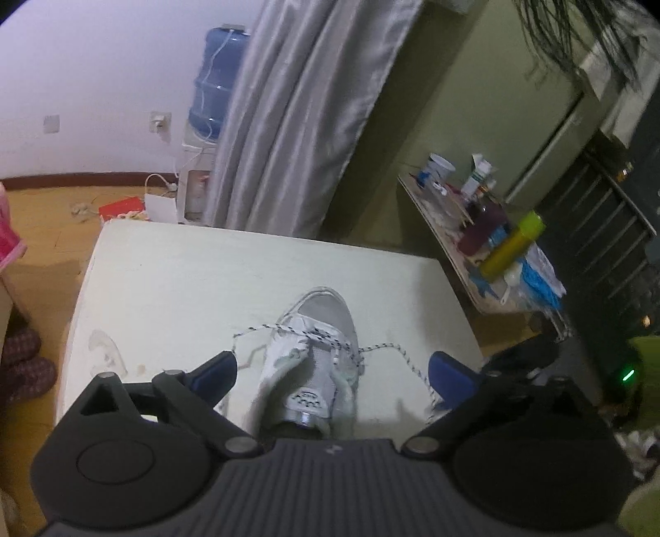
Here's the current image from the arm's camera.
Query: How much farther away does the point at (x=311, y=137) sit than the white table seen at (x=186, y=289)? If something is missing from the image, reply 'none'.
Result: The gap is 0.337 m.
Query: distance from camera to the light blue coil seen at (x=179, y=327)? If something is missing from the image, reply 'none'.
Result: none
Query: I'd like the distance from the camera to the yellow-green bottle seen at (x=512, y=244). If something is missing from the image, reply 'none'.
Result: It's roughly 0.737 m from the lens.
